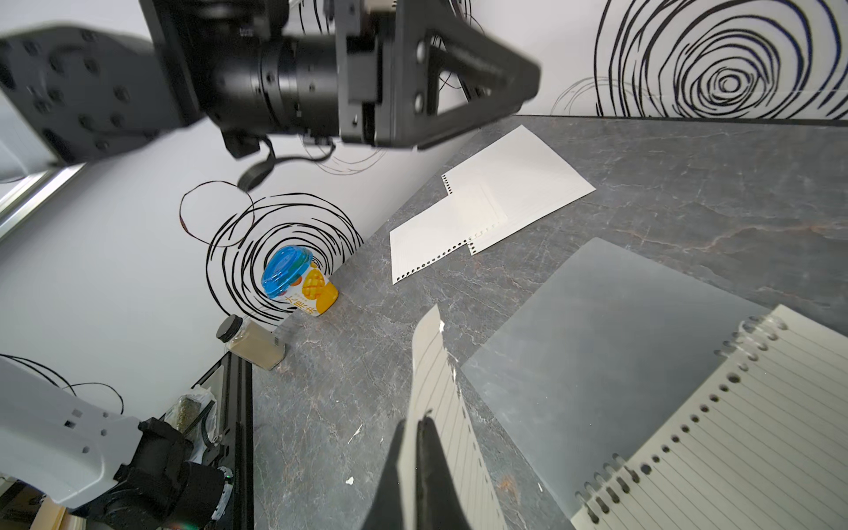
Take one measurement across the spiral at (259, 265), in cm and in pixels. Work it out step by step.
Physical span: about 29.9 cm
Edge pixels: (218, 305), (327, 200)
Apparent span = sqrt((327 - 218)^2 + (305 - 200)^2) = 151 px
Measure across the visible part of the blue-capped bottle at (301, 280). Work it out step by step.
Physical span: about 8.9 cm
Edge pixels: (292, 304), (312, 255)
Apparent span = sqrt((312 - 292)^2 + (304 - 255)^2) = 53 px
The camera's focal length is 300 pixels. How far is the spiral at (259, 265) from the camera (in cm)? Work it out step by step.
Depth = focal length * physical span / apparent span = 300 * 29.9 / 151 = 59.4 cm
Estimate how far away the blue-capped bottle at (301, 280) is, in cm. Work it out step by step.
Depth = focal length * physical span / apparent span = 300 * 8.9 / 53 = 50.4 cm
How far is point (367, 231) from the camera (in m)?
0.694
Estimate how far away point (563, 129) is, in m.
0.493
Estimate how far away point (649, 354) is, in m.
0.246
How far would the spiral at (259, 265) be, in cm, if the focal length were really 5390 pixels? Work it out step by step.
Depth = focal length * physical span / apparent span = 5390 * 29.9 / 151 = 1067.3 cm
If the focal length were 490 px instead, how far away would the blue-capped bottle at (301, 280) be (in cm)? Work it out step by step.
Depth = focal length * physical span / apparent span = 490 * 8.9 / 53 = 82.3 cm
